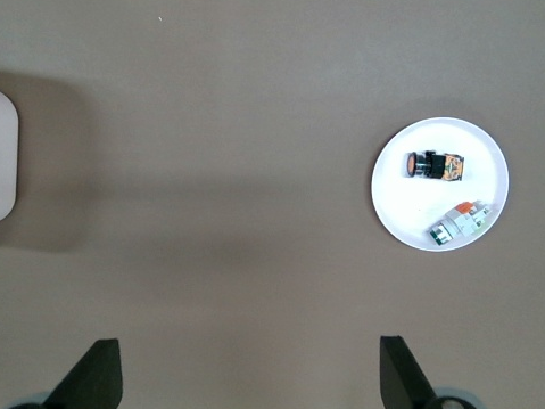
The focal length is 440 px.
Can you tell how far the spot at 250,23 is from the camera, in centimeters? The camera is 59 cm from the spot at 250,23.
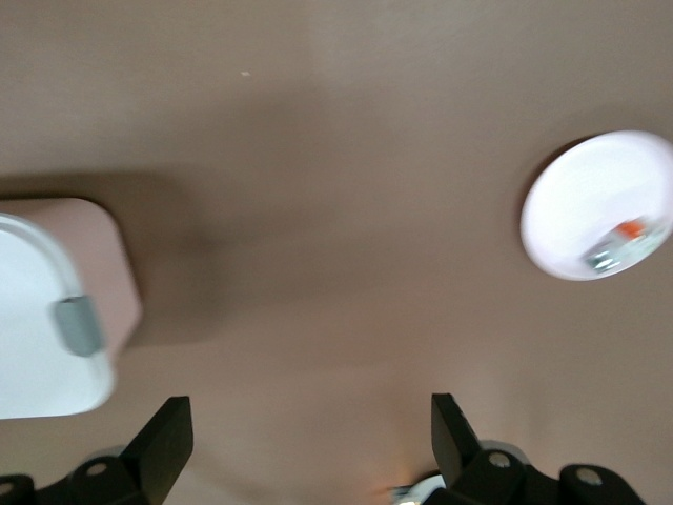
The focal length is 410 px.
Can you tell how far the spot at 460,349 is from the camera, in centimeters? The camera is 60 cm from the spot at 460,349.
